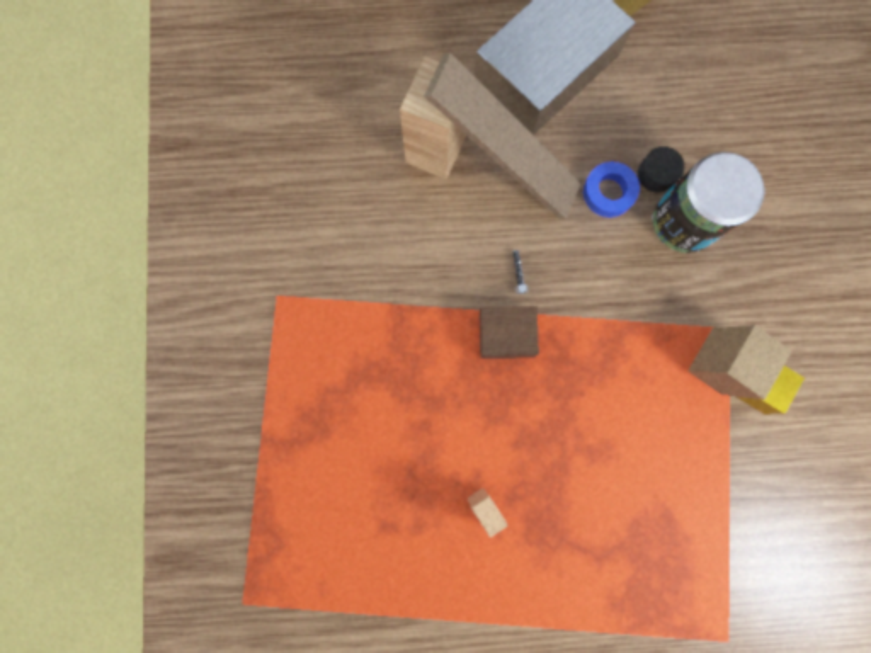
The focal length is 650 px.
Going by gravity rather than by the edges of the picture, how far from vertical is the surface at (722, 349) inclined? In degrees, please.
12°
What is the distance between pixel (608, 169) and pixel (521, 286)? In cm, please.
16.4 cm
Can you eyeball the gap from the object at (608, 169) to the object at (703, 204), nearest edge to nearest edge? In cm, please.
2.5 cm
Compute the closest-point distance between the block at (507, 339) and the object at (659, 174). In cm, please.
19.4 cm
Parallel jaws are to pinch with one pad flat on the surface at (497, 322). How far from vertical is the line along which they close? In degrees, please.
0°
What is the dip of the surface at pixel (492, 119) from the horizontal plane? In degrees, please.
43°
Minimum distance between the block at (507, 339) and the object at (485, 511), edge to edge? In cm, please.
13.7 cm
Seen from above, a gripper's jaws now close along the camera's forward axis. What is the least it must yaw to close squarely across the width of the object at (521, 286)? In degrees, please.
83°
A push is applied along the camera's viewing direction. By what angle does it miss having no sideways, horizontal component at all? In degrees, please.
9°
